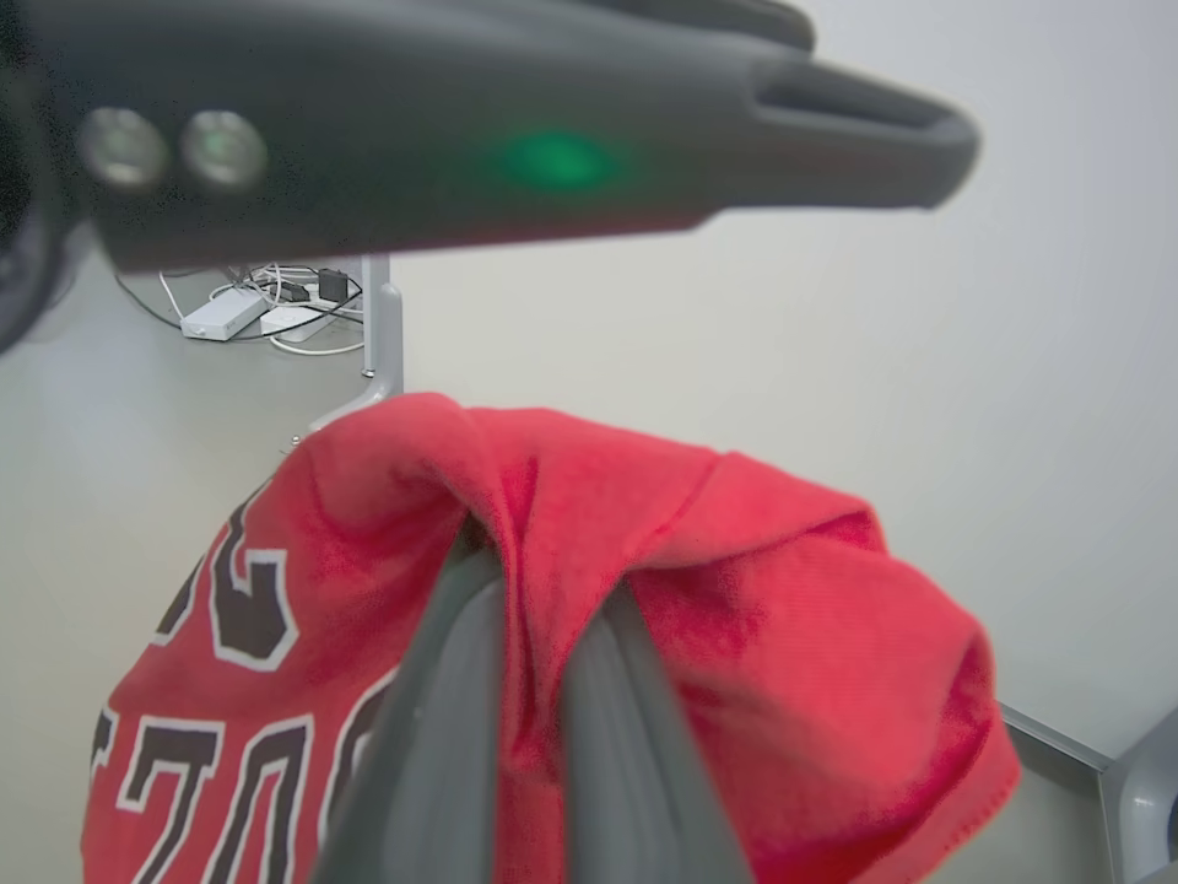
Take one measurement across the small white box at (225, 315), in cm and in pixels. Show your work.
True size ≈ 16.9 cm
Opposite edges: (191, 337), (260, 294)
Size in pixels = √((260 - 191)² + (337 - 294)²) = 81 px
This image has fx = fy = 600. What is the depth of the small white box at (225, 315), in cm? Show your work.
Distance from the camera = focal length × true size / size in pixels = 600 × 16.9 / 81 = 125.2 cm
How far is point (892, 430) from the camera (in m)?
0.528
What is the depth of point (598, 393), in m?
0.699
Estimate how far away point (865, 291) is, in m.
0.497
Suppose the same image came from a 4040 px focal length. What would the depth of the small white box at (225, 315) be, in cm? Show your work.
Distance from the camera = focal length × true size / size in pixels = 4040 × 16.9 / 81 = 842.9 cm
